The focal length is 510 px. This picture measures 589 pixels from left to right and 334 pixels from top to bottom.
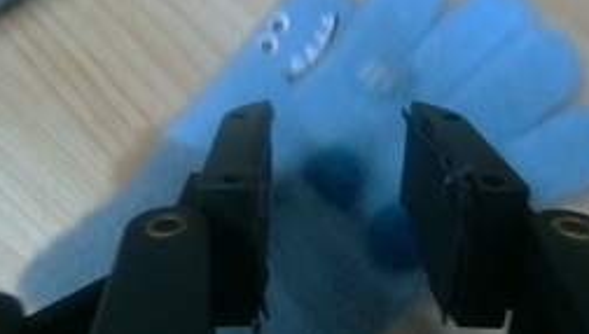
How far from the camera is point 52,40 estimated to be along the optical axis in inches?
5.54

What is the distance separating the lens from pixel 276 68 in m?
0.134

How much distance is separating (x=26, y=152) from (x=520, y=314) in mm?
118

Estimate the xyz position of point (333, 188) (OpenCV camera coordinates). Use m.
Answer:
(0.009, 0.005, 0.124)

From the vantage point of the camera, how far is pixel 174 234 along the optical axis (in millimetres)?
68

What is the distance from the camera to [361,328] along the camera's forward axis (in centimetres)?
11.4

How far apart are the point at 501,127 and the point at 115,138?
0.322ft

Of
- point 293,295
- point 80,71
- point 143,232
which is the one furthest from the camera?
point 80,71

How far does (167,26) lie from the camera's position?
141 millimetres

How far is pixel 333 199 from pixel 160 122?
0.161 feet

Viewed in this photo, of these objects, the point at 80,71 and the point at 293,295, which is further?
the point at 80,71

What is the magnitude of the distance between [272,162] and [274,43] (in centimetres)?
3.6

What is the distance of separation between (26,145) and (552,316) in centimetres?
12.4

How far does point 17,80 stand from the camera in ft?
0.450

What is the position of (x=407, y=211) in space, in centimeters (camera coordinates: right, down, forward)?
(2.5, 1.0, 11.4)

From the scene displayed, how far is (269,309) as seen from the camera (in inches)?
4.55

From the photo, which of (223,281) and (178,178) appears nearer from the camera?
(223,281)

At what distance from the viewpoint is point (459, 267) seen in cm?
7.6

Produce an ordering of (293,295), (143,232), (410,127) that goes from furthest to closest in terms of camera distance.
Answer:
(293,295) → (410,127) → (143,232)

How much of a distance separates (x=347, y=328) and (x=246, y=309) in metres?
0.042

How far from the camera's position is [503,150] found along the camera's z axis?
12.6 cm

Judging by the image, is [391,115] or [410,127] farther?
[391,115]

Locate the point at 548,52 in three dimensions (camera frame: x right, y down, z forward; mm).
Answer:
(67, -30, 133)
